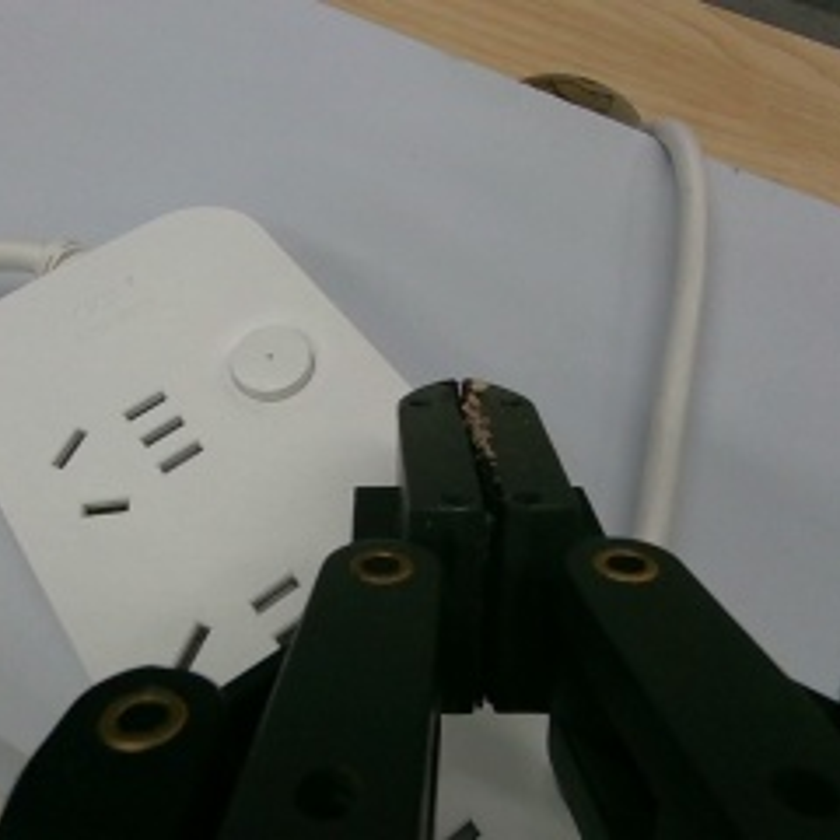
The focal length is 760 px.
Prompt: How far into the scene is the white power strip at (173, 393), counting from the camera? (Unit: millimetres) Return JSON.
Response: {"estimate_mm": 133}

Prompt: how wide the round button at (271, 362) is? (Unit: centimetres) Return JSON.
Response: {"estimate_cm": 1.4}

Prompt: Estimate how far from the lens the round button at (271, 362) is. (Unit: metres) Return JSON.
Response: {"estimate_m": 0.133}

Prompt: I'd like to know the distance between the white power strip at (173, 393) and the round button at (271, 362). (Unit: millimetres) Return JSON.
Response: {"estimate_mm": 18}

